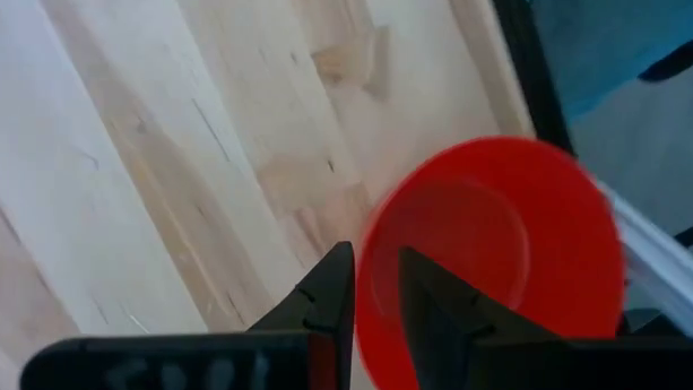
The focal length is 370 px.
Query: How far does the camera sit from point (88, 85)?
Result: 144 millimetres
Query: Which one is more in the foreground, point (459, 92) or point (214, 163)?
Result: point (214, 163)
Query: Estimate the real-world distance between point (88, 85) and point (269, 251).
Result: 99 millimetres
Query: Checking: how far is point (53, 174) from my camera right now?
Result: 143 millimetres
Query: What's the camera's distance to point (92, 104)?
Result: 145 millimetres
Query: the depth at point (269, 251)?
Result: 167 millimetres
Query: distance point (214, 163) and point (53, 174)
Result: 61 millimetres
